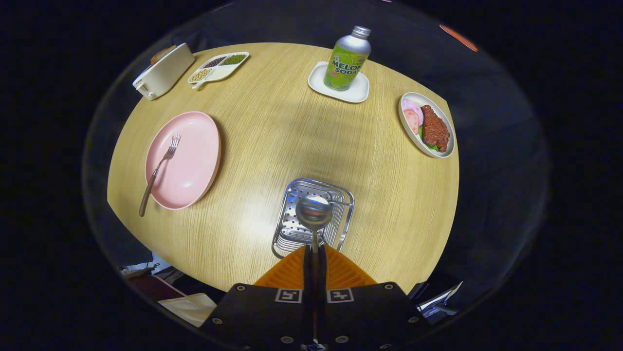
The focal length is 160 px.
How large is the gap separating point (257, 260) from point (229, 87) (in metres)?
0.408

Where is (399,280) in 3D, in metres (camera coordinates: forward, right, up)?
(0.256, 0.193, -0.258)

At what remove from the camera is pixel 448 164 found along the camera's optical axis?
31.3 centimetres

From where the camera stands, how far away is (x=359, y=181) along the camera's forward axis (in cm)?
27.0

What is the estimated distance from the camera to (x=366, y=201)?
26.7 centimetres

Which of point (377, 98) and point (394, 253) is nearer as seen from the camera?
point (394, 253)

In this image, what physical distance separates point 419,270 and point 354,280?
1.133 feet

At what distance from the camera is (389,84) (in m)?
0.324

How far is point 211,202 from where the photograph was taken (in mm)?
230

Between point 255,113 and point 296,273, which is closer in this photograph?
point 296,273

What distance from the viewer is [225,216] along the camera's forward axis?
23.1cm

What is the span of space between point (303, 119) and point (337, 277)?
0.279 metres

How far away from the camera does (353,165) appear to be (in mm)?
273

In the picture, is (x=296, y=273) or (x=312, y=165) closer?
(x=296, y=273)

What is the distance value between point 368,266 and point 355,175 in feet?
0.664

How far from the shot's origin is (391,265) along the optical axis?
258 millimetres

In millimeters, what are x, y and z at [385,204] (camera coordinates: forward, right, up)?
(272, 130, -47)

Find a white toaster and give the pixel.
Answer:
[163,71]
